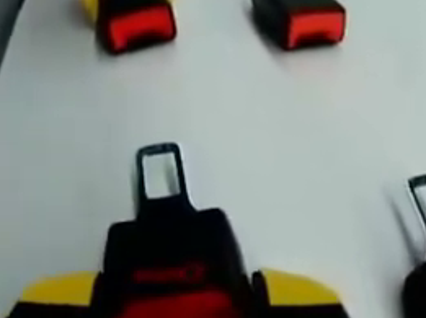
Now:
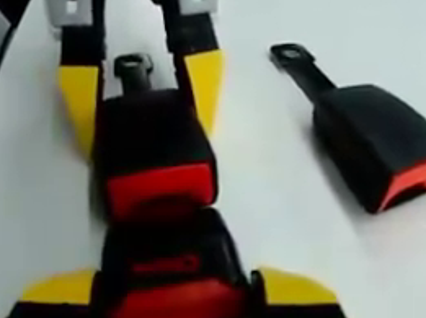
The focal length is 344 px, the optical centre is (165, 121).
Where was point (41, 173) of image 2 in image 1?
[61, 41]
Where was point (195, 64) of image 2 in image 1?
out of view
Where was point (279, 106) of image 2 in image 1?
[233, 2]
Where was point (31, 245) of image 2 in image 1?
[54, 76]
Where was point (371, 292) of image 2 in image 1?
[281, 91]
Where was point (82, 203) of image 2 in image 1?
[89, 51]
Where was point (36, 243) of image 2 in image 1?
[57, 74]
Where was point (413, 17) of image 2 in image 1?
out of view
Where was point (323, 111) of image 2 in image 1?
out of view
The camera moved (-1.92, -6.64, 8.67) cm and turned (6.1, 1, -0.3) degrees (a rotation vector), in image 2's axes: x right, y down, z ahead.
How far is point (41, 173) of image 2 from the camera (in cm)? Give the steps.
Match in image 1: (61, 41)
Lens distortion: too large to triangulate
Depth ≈ 18.3 cm
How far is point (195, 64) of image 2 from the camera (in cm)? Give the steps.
Match in image 1: out of view, so can't triangulate
Depth ≈ 17.6 cm
